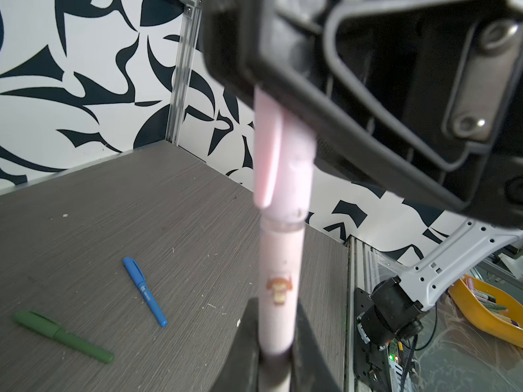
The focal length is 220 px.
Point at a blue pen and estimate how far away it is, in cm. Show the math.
Location: (133, 269)
Endpoints: (126, 257), (165, 326)
Size in the image = sqrt((165 - 126)^2 + (326 - 257)^2) = 79 px
Real size ≈ 13.8 cm
Depth = focal length * real size / size in the image = 220 * 13.8 / 79 = 38.4 cm
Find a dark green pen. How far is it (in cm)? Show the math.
Location: (30, 320)
Endpoints: (15, 313), (114, 357)
Size in the image = sqrt((114 - 15)^2 + (357 - 313)^2) = 108 px
Real size ≈ 13.8 cm
Depth = focal length * real size / size in the image = 220 * 13.8 / 108 = 28.1 cm
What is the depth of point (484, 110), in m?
0.063
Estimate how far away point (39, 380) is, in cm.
26.0
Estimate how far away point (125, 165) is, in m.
0.607
